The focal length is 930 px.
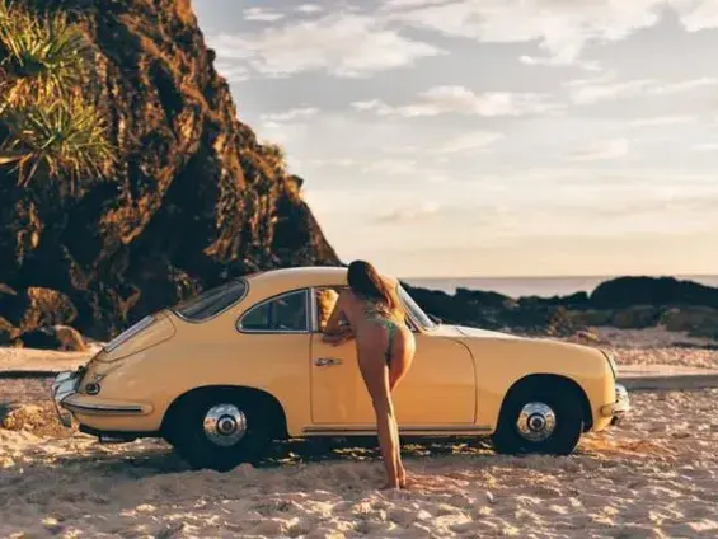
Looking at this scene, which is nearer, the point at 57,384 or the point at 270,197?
the point at 57,384

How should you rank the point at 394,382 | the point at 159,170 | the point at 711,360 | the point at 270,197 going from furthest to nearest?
the point at 270,197 → the point at 159,170 → the point at 711,360 → the point at 394,382

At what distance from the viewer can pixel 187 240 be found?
1127 inches

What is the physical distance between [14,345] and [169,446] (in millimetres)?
13396

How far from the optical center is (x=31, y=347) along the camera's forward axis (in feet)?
68.2

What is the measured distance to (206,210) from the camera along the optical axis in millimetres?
28556

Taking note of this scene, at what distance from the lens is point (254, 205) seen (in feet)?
101

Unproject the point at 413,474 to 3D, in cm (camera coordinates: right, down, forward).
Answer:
(41, 155, 703)

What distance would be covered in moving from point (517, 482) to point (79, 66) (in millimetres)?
14555

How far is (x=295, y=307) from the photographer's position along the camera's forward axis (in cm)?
723

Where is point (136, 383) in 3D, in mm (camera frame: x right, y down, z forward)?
(-1623, 830, 6785)

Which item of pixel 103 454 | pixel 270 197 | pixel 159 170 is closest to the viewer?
pixel 103 454

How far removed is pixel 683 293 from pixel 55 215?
34.9m

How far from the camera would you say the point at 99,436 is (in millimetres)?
6897

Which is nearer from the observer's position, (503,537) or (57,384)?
(503,537)

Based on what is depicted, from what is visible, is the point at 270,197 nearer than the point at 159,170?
No

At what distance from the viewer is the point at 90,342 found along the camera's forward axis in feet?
74.6

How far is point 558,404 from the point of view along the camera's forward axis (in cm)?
753

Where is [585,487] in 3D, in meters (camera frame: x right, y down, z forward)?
(1.59, 1.54, 6.57)

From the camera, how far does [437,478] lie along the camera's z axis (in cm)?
682

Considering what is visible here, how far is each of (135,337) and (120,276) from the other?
62.9 ft

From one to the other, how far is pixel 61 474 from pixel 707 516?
4542 millimetres

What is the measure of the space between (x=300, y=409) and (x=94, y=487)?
1567mm
